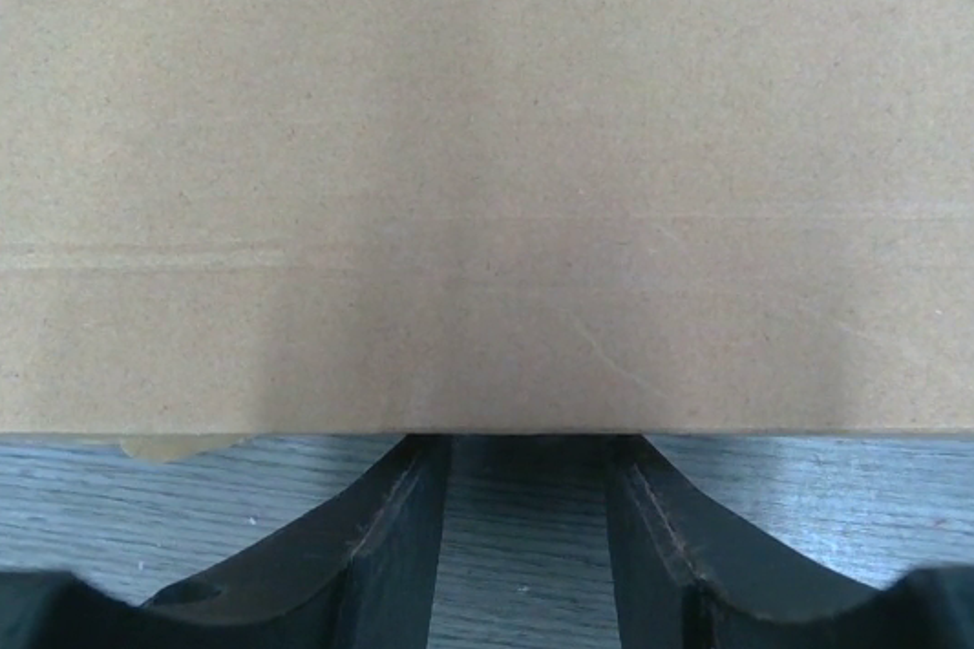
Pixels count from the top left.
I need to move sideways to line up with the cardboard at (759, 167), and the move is 3.7 centimeters to the right.
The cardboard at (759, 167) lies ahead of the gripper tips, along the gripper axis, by 1.7 centimeters.
